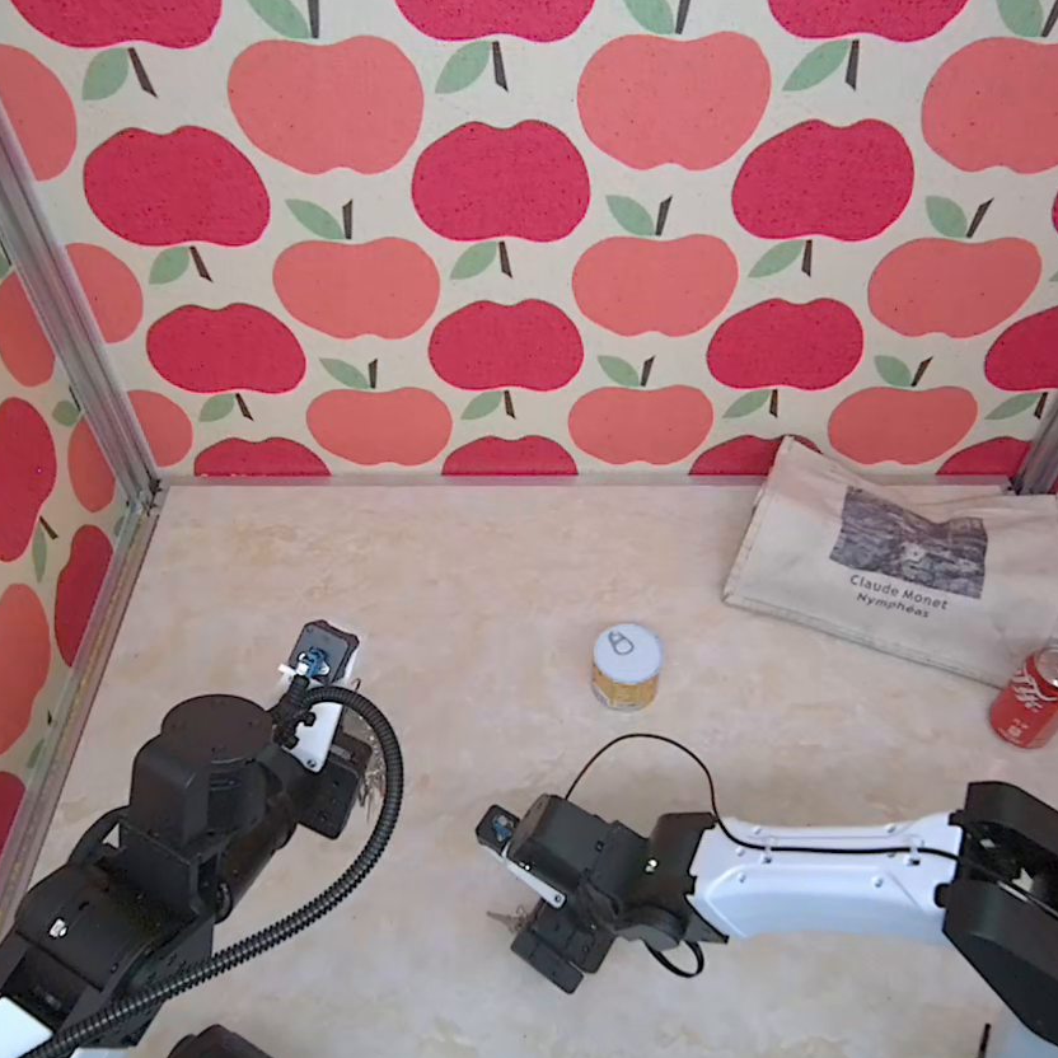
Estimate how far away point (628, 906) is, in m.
0.647
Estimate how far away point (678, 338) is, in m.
1.128
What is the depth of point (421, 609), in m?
1.113
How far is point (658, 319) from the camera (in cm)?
111.6
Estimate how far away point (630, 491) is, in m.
1.232
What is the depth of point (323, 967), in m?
0.849
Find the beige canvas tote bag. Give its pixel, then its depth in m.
(810, 546), 1.060 m
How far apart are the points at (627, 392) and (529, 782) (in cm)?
51.1
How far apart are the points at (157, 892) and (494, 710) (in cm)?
55.0
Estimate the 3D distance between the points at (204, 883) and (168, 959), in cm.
5.1
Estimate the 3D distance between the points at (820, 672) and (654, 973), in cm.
38.4
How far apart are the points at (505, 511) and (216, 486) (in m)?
0.396
